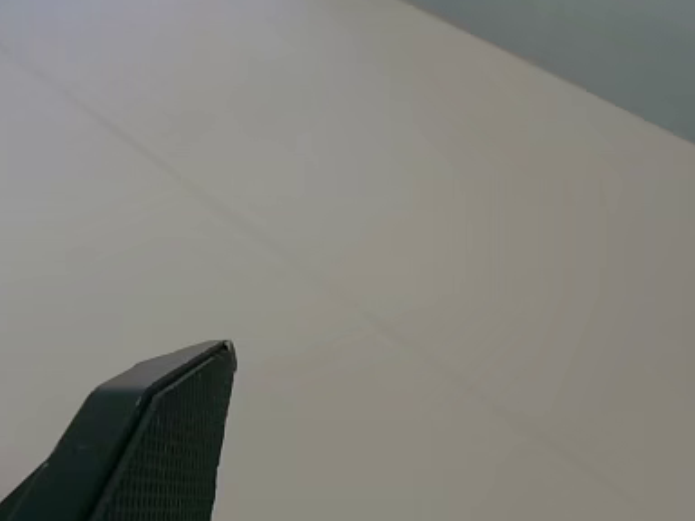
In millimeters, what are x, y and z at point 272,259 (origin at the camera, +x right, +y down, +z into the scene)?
(-41, 0, 403)

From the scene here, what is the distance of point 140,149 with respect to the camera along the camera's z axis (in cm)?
46.8

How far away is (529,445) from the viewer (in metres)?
0.32

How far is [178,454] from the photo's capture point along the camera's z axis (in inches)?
3.25

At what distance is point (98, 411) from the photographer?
0.08 metres

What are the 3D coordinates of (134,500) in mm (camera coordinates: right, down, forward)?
(-20, 23, 70)

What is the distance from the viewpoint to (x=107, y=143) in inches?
18.44

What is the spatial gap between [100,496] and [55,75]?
52.2 centimetres

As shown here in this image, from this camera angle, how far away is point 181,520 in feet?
0.27

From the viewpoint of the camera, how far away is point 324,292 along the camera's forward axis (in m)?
0.39

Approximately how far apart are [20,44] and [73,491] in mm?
569

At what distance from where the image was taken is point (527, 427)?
0.33m

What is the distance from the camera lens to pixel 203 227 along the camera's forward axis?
416 mm

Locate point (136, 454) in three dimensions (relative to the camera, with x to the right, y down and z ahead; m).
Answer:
(-0.020, 0.019, 0.071)
